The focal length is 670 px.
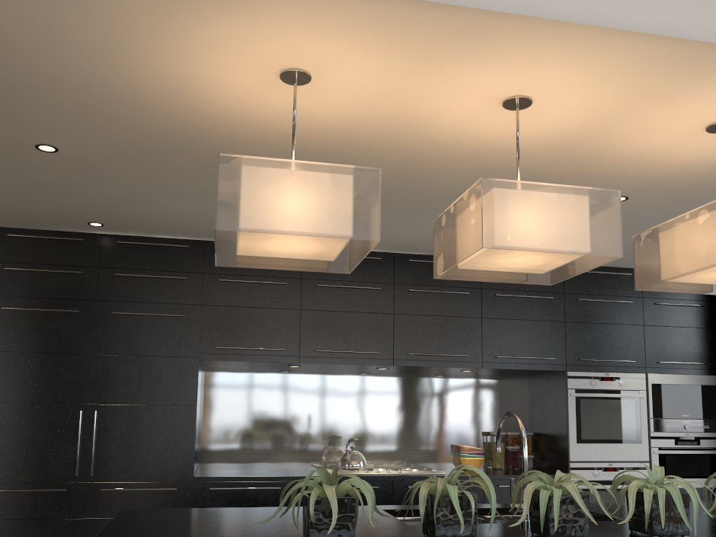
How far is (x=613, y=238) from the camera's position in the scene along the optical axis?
2441mm

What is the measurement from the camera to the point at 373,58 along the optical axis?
2.49m

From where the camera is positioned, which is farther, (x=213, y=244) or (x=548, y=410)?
(x=548, y=410)

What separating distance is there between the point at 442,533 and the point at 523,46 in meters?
1.66

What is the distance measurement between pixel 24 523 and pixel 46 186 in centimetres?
223

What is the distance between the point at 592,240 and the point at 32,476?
389cm

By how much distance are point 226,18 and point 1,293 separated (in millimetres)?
3238

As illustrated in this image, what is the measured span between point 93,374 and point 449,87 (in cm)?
325

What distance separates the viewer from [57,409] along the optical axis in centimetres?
452

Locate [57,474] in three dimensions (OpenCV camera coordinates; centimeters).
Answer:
(-202, 138, 443)

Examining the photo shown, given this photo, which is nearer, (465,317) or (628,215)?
(628,215)

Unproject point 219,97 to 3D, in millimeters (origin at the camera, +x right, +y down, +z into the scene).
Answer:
(-560, -691, 2798)

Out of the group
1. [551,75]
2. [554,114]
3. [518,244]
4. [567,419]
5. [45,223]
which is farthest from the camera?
[567,419]

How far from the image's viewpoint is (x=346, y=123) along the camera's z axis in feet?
9.91

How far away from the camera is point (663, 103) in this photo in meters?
2.79

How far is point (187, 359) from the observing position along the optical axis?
4.76m

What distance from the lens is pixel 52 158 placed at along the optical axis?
137 inches

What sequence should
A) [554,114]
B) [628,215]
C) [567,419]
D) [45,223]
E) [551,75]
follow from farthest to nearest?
[567,419]
[45,223]
[628,215]
[554,114]
[551,75]

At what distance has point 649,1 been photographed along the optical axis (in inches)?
91.7

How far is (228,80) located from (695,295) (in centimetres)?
464

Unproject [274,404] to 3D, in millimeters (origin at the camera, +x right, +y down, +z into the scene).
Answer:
(-689, 1125, 5485)

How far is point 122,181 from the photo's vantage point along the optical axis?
3.80 m

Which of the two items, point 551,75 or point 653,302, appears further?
point 653,302
